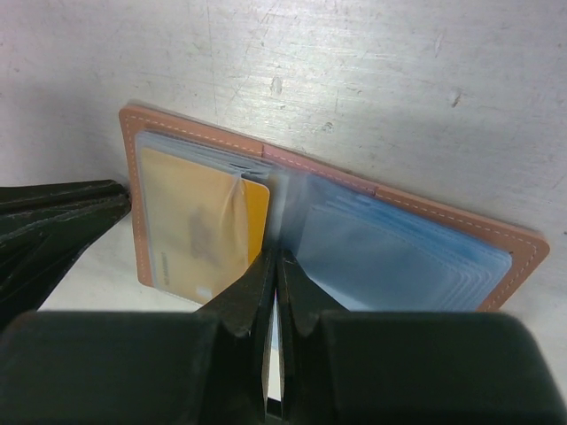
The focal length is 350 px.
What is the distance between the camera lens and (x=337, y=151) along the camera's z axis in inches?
4.70

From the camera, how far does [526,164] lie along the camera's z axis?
10.2 cm

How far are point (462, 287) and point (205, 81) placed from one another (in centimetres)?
11.5

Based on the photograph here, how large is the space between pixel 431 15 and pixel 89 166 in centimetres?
15.1

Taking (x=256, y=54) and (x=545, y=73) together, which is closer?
(x=545, y=73)

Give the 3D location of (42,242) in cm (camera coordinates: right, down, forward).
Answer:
(-9.2, 1.2, 13.3)

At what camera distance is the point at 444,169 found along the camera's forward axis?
0.111m

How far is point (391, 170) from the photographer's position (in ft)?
0.384

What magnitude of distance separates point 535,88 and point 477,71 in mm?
15

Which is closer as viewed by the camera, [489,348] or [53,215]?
[489,348]

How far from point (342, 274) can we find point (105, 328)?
0.377ft

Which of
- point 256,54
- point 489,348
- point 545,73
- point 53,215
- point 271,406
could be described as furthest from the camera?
point 271,406

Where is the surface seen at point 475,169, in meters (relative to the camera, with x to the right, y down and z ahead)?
(0.061, -0.013, 0.108)

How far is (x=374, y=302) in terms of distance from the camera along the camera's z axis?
0.467 feet

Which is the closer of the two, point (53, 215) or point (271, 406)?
point (53, 215)

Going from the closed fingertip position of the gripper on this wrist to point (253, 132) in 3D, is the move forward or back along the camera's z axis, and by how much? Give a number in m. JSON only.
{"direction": "back", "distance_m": 0.024}

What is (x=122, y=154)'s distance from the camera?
0.151 m

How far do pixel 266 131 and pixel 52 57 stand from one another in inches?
3.50

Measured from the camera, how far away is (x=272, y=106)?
0.117m

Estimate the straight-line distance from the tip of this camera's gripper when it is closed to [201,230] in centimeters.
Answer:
3.3

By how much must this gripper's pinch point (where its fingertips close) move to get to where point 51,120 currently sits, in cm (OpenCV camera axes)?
(-9.9, -5.9, 0.4)

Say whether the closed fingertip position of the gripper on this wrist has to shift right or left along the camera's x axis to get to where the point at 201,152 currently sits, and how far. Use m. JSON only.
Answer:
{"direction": "left", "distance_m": 0.027}

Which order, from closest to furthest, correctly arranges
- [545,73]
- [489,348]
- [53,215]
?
[489,348] < [545,73] < [53,215]

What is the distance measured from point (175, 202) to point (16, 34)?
0.087m

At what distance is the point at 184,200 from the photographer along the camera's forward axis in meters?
0.144

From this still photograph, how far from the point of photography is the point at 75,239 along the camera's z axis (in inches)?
5.83

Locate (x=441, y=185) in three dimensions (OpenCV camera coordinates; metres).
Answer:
(0.053, -0.009, 0.114)
